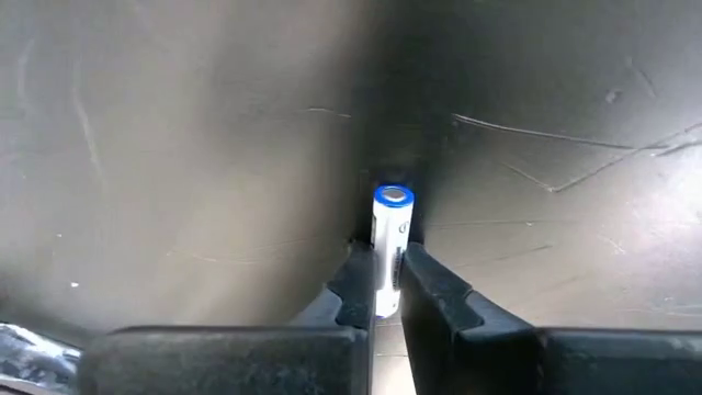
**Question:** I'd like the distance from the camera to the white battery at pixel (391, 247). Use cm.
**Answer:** 9.8

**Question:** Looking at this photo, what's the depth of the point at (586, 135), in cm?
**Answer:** 7.7

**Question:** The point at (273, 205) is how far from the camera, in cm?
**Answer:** 9.8

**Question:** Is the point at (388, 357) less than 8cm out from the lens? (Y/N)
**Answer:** N.

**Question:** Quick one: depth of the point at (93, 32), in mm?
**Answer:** 75

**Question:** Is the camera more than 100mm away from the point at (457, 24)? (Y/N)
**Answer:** N.

